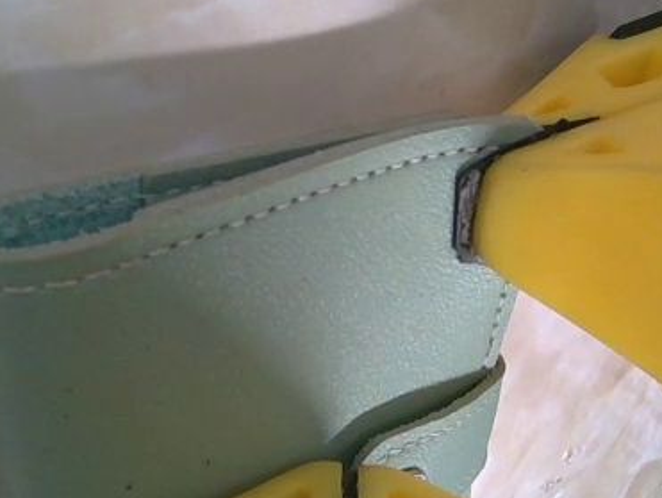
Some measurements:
Query: Depth reading at the spot at (307, 66)? (Unit: millimetres)
Result: about 89 millimetres
Query: What is the distance between the camera and the spot at (466, 11)? (Unit: millimetres)
Result: about 106 millimetres
Query: If I'm looking through this camera, how far away is the spot at (571, 329)? (Unit: millimetres)
Result: about 179 millimetres
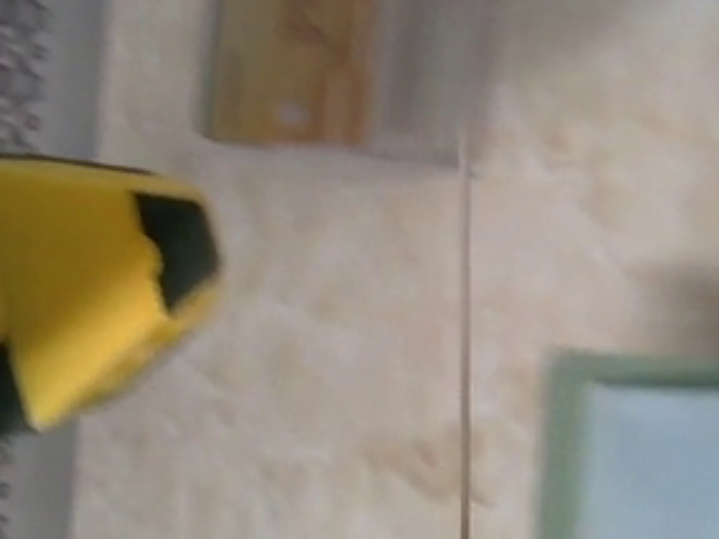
Query: Depth reading at the spot at (422, 169)? (Unit: millimetres)
Result: about 352 millimetres
Query: What is the distance between the camera and the spot at (16, 259)? (Unit: millimetres)
Result: about 202 millimetres
Query: If I'm looking through this camera, how far away is the spot at (98, 18)? (Unit: millimetres)
Result: about 866 millimetres
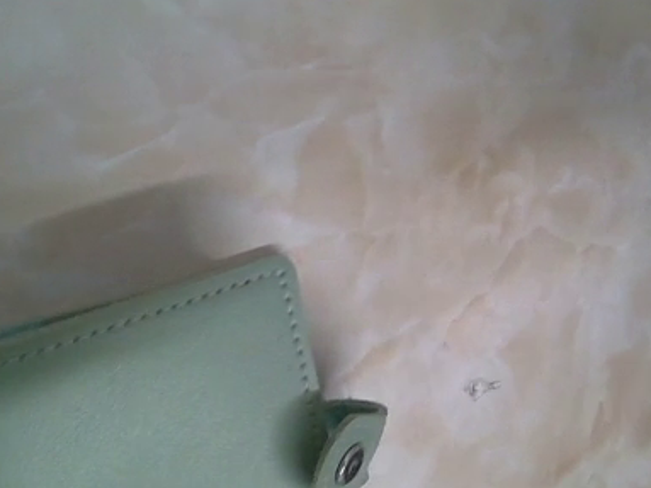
Query: Depth reading at the spot at (452, 167)? (Unit: millimetres)
Result: about 194 millimetres
Query: What is the distance between the camera and the spot at (507, 381)? (Unit: millimetres)
Result: about 219 millimetres
Query: If I'm looking through this camera, how far away is the spot at (509, 471)? (Unit: millimetres)
Result: about 225 millimetres
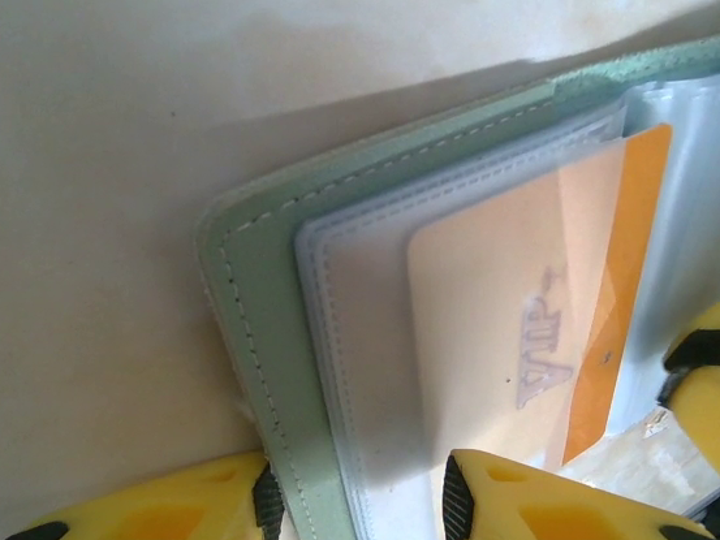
Query: Depth reading at the spot at (619, 288)? (Unit: millimetres)
Result: about 101 millimetres
Query: What is the distance between the camera and the spot at (442, 466)? (Unit: millimetres)
Result: about 100 millimetres
Query: If I'm looking through this camera, how far away is the spot at (250, 454)? (Unit: millimetres)
Result: about 84 millimetres
